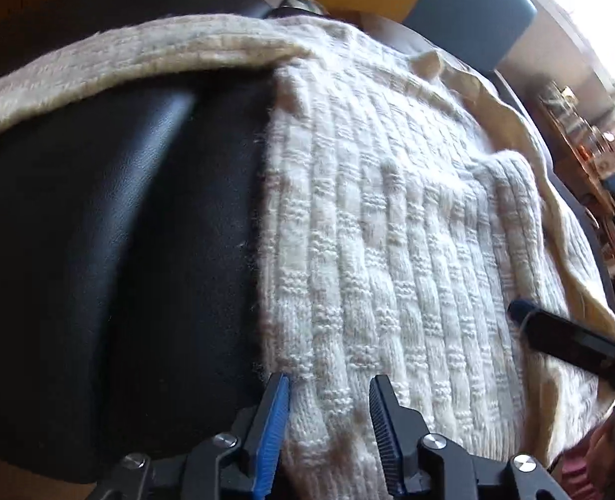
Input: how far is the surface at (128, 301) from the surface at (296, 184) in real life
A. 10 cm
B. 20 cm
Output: A
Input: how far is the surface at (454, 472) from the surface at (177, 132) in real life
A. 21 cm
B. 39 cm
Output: A
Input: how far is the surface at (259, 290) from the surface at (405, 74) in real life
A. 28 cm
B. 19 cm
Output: A
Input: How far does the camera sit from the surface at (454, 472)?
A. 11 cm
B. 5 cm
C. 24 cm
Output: B
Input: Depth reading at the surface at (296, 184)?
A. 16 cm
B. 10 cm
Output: A
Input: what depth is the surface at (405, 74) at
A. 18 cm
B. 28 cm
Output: B
